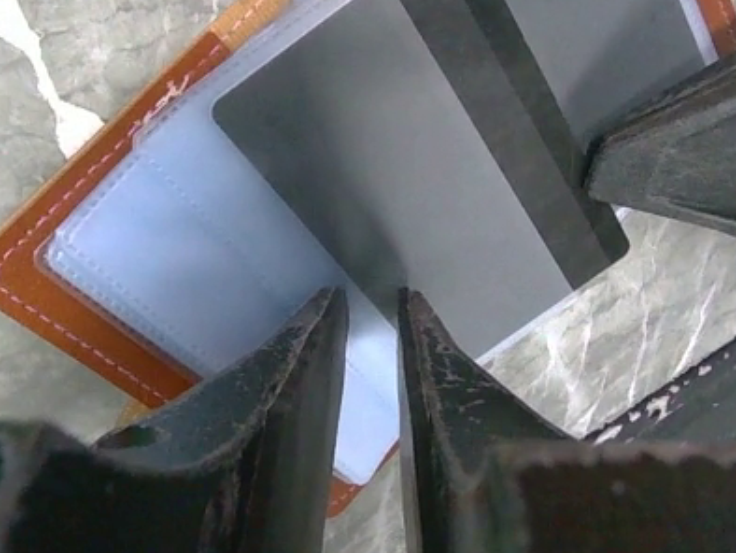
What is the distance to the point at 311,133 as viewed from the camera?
134mm

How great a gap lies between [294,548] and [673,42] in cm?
14.0

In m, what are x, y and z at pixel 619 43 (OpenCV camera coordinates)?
(0.056, -0.051, 0.156)

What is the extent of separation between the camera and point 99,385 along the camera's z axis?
142 mm

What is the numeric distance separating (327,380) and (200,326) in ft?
0.11

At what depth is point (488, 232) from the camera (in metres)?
0.16

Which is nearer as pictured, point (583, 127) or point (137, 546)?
point (137, 546)

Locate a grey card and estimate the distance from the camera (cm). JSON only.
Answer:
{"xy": [398, 141], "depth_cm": 14.1}

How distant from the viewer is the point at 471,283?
6.40 inches

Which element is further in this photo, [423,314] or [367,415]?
[367,415]

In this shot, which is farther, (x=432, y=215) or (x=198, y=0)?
(x=432, y=215)

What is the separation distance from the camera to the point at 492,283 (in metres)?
0.16

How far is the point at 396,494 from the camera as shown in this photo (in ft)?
0.63

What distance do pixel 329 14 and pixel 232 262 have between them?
0.05m

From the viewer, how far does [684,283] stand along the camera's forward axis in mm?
219

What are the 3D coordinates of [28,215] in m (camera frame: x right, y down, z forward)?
(-0.056, -0.010, 0.122)

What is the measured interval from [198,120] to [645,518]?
0.360 ft

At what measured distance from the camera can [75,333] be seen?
0.13 metres
